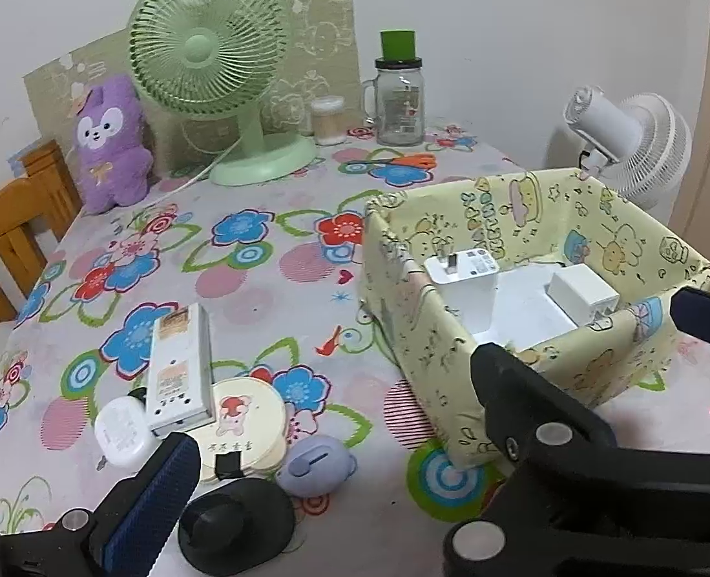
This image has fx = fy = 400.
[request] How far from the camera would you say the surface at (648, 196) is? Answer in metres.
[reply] 0.601 m
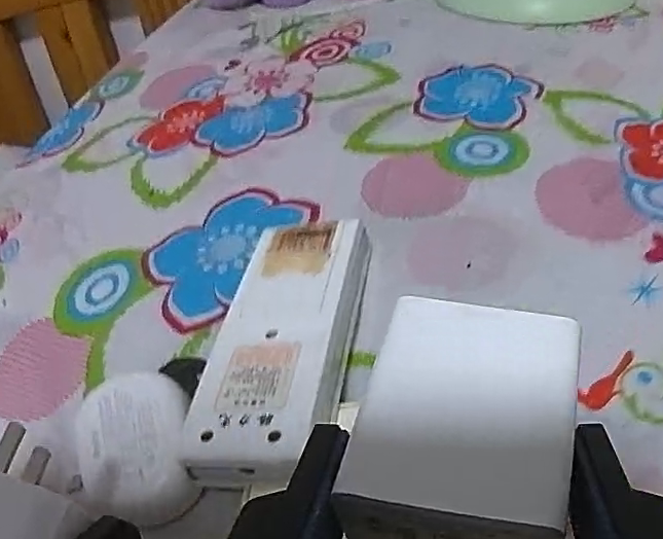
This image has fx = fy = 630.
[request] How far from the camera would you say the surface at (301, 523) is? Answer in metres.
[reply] 0.090 m
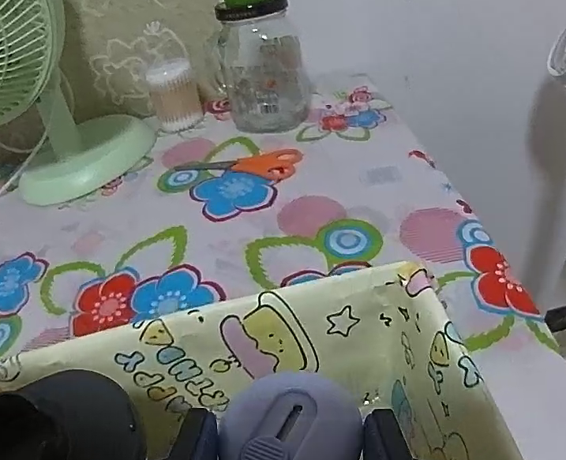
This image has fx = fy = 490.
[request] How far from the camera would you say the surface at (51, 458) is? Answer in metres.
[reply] 0.115 m
